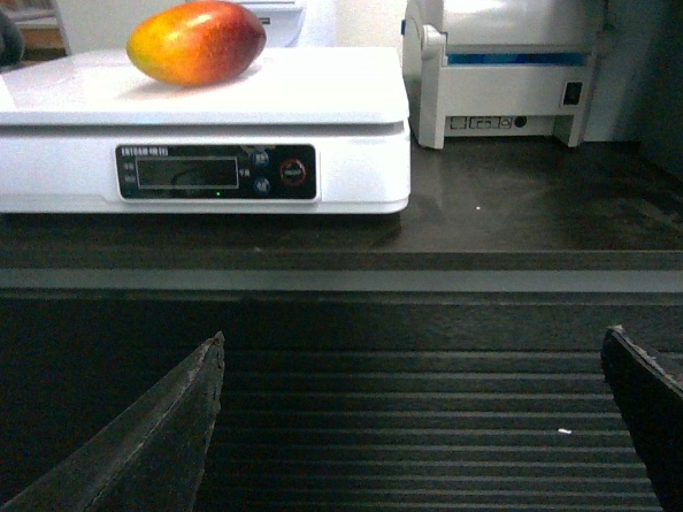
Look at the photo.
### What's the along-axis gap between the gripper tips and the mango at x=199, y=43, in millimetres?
Still 276 millimetres.

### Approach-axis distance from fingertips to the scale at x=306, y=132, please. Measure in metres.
Roughly 0.228 metres ahead of the tips.

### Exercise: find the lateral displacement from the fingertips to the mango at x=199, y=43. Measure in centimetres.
Probably 13.0 centimetres left.

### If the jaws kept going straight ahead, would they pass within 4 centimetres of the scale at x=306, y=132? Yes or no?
no

